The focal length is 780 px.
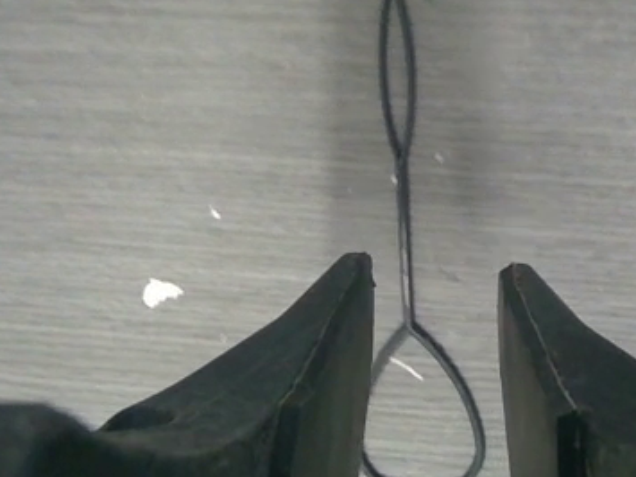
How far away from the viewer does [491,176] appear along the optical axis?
17.5 cm

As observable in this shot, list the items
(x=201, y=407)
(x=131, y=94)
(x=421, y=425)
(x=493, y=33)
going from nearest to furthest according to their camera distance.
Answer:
(x=201, y=407) → (x=493, y=33) → (x=131, y=94) → (x=421, y=425)

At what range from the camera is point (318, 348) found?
99mm

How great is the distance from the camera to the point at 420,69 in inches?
6.65

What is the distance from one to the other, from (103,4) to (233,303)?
7.7 cm

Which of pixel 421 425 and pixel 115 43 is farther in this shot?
pixel 421 425

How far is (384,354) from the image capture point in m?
0.199

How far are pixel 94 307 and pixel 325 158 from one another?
7.4 centimetres

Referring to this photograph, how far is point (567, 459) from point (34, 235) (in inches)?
6.75

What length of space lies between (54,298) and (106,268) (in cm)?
1.8

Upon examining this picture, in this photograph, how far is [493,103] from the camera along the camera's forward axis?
168 mm

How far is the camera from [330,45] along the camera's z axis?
171mm

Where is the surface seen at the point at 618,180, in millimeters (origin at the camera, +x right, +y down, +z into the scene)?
(69, -13, 169)

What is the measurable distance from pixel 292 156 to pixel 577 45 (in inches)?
2.74

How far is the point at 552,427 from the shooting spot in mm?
70

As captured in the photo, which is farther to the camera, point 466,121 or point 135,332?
point 135,332

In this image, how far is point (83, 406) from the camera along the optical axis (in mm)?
225

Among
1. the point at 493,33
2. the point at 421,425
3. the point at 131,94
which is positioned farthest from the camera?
the point at 421,425

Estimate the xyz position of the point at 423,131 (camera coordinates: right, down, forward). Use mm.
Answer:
(24, -24, 174)

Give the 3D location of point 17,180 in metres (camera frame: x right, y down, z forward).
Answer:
(-0.072, -0.015, 0.201)

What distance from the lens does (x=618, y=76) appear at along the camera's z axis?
0.160 m

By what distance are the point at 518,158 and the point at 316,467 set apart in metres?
0.107

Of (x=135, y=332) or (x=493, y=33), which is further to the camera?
(x=135, y=332)
